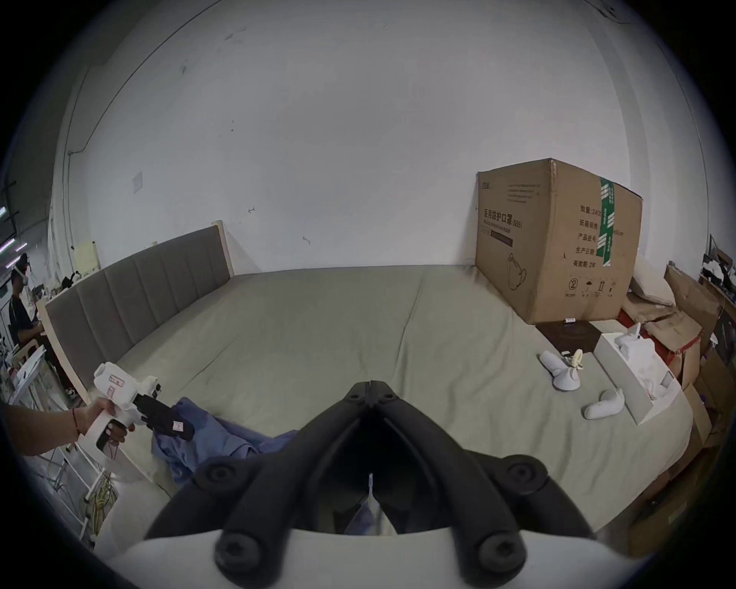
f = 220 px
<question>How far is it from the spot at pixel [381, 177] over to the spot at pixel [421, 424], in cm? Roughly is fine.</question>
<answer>The distance is about 110 centimetres.</answer>
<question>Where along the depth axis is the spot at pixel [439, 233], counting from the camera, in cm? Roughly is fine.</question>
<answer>It's about 106 centimetres away.</answer>
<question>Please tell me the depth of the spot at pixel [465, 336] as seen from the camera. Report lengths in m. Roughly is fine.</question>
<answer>The camera is 0.55 metres from the spot at pixel [465, 336].</answer>
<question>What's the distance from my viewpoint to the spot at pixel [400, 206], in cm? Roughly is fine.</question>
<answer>Roughly 102 centimetres.</answer>
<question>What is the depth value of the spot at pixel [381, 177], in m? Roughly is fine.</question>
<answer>0.97 metres or so.</answer>
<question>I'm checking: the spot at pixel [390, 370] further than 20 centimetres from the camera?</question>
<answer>yes</answer>
